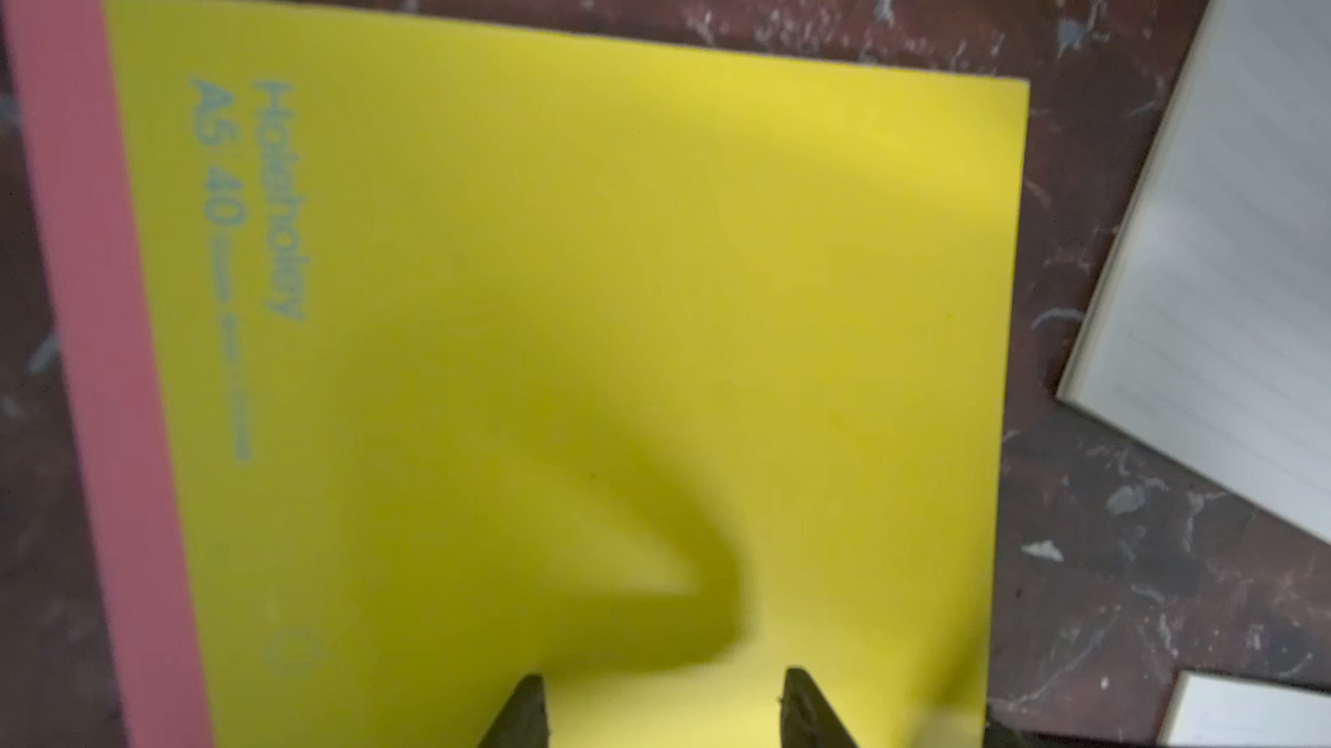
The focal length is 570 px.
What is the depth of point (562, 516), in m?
0.096
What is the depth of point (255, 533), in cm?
8.3
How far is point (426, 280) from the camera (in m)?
0.085
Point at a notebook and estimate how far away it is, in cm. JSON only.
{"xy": [531, 327], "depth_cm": 9.0}
